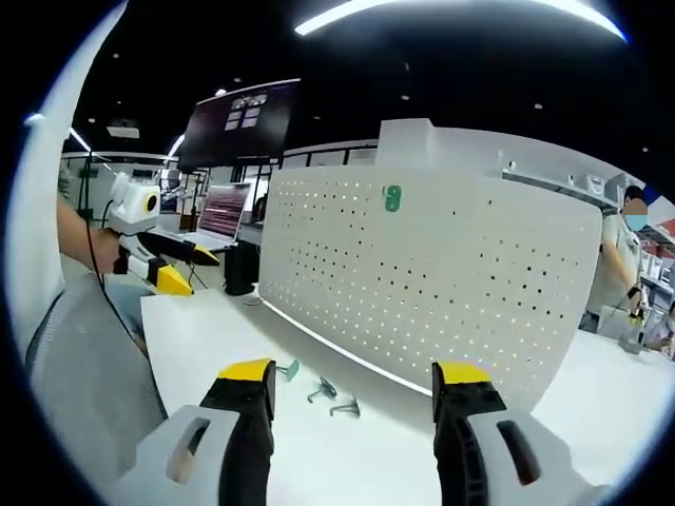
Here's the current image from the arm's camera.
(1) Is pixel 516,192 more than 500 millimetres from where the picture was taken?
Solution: No
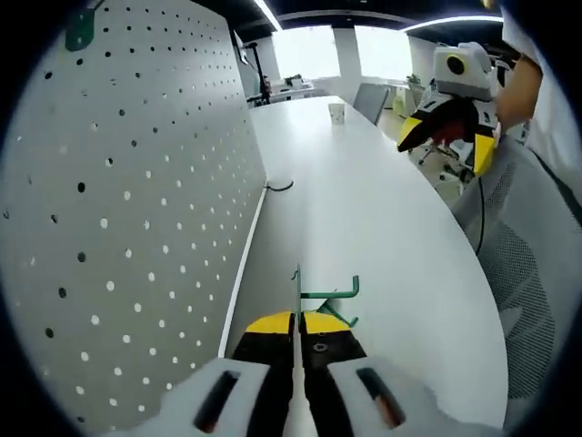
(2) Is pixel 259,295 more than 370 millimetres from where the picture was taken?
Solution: No
